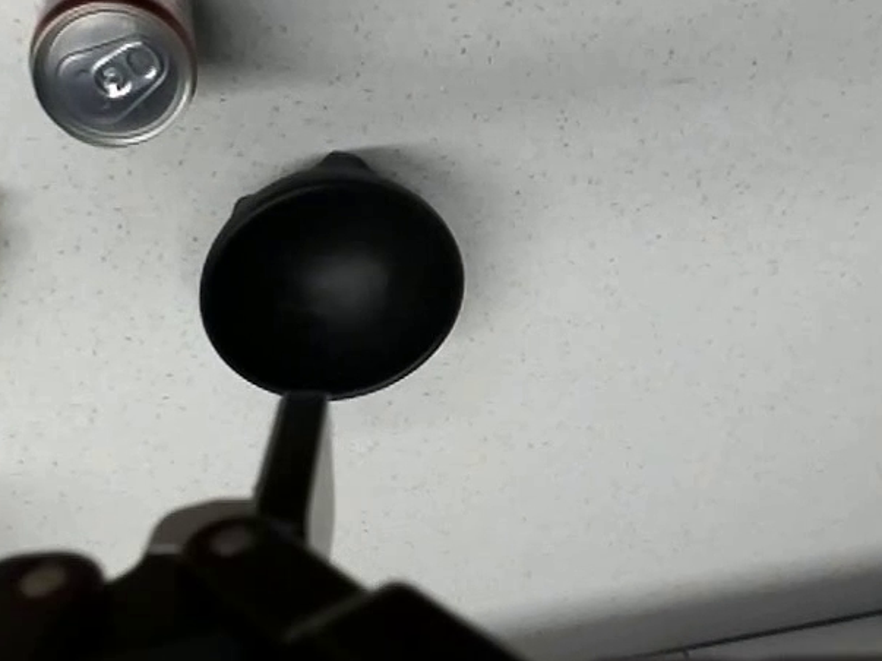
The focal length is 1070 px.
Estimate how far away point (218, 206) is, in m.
0.516
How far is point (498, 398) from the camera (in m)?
0.626
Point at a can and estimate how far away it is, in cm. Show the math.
Position in the image: (111, 38)
Opposite edges: (35, 30), (192, 30)
Apparent size = 192 - 35 = 157 px
Actual size ≈ 5.0 cm
Depth = focal length · actual size / apparent size = 1070 · 5.0 / 157 = 34.1 cm
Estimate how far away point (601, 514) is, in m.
0.706
